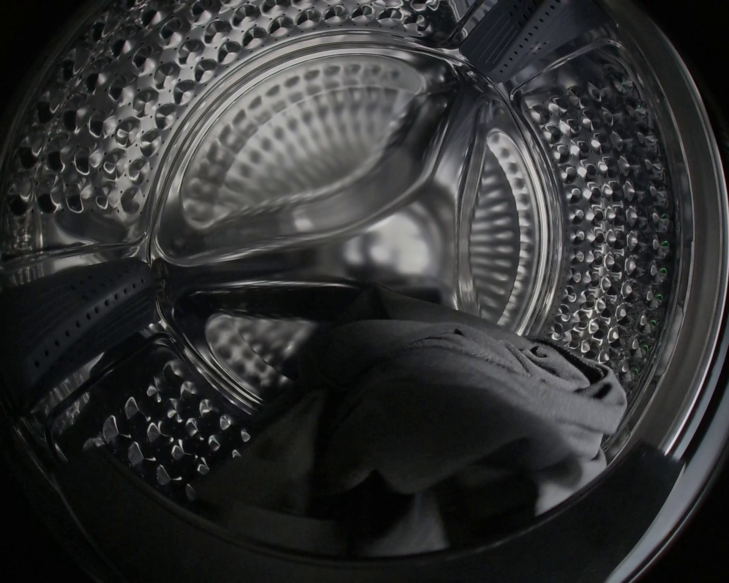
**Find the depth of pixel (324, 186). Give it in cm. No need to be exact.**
14

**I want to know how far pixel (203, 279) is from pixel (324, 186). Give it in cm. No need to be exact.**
14

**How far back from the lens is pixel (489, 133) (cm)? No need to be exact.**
17

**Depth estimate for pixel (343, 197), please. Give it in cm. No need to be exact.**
14

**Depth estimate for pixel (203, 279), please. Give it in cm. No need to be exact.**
16

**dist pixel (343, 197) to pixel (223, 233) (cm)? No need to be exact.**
11

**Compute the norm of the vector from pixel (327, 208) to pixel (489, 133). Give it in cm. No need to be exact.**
21

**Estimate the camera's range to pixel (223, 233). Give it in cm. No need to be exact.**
15

